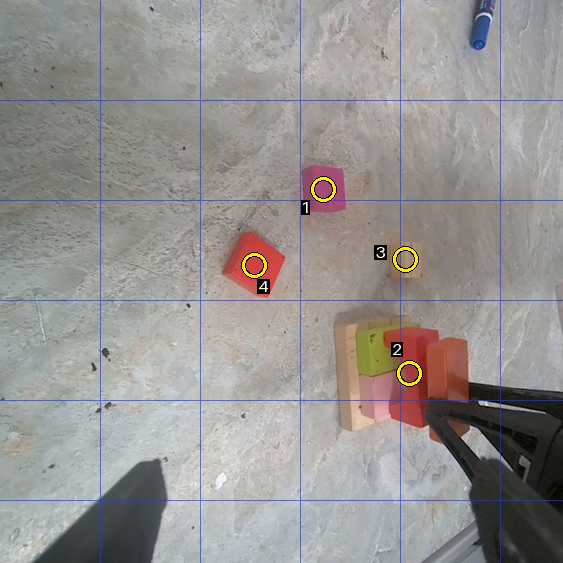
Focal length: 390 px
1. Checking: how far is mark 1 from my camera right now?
Estimated at 29.2 cm.
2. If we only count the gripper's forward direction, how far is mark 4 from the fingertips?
Roughly 16.4 cm.
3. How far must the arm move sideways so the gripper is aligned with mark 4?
Close to 3.9 cm to the left.
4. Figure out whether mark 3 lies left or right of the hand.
Easy: right.
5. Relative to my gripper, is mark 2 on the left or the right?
Right for mark 2.
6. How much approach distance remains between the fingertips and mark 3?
Around 24.3 cm to go.
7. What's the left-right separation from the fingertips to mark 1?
0.7 cm to the right to line up with mark 1.
